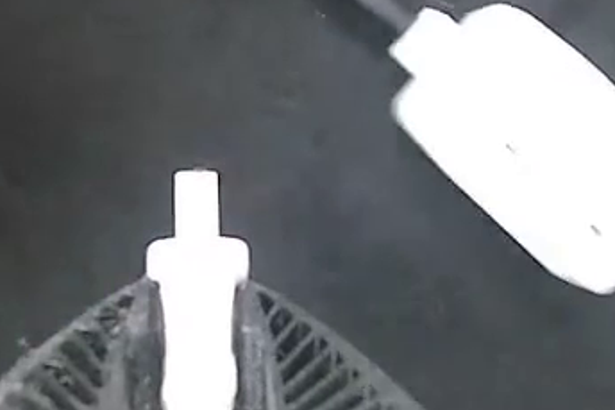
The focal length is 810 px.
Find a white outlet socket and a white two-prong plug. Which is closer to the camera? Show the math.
White outlet socket: pixel (549, 142), depth ≈ 14.9 cm
White two-prong plug: pixel (190, 376), depth ≈ 12.0 cm
Comparison: 12.0 < 14.9
Closer: white two-prong plug
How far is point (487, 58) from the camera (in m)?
0.15
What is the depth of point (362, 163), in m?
0.17
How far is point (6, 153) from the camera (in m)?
0.16
